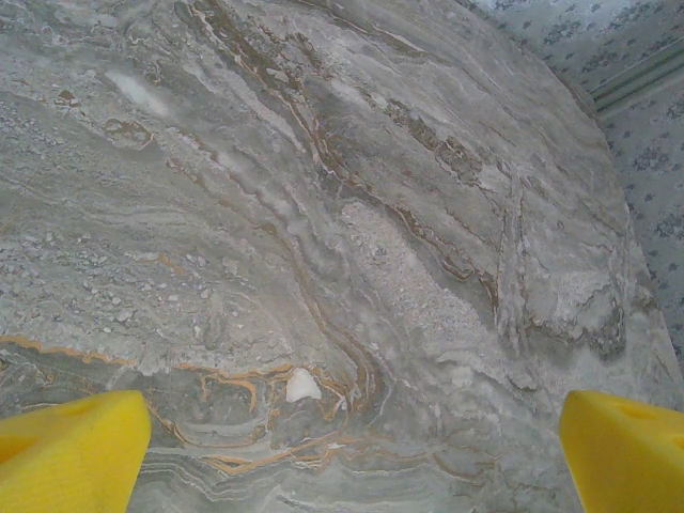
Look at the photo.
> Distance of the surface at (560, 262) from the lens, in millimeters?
451 millimeters.
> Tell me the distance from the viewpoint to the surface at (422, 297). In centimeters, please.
30.5 centimeters.
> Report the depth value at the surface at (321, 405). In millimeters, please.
232 millimeters.
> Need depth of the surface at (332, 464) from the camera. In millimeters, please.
226 millimeters.
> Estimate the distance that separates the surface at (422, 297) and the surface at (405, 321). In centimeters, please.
2.7 centimeters.
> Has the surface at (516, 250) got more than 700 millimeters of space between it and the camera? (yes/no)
No.
